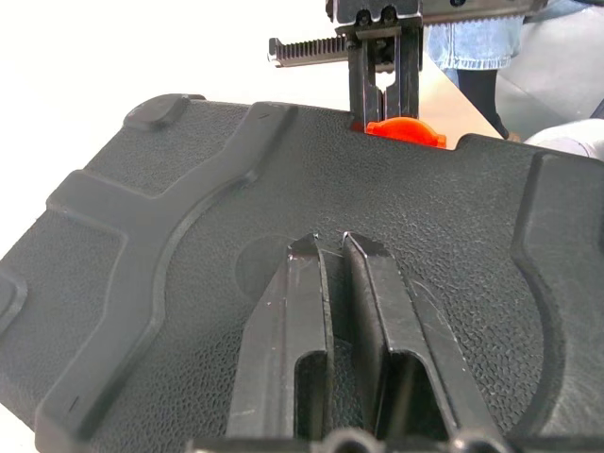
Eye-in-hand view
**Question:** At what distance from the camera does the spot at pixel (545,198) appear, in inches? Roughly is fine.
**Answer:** Roughly 4 inches.

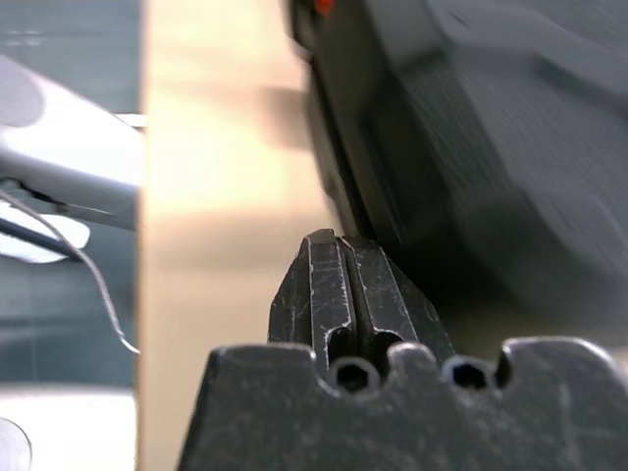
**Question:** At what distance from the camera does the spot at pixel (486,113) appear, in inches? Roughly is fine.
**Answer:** Roughly 3 inches.

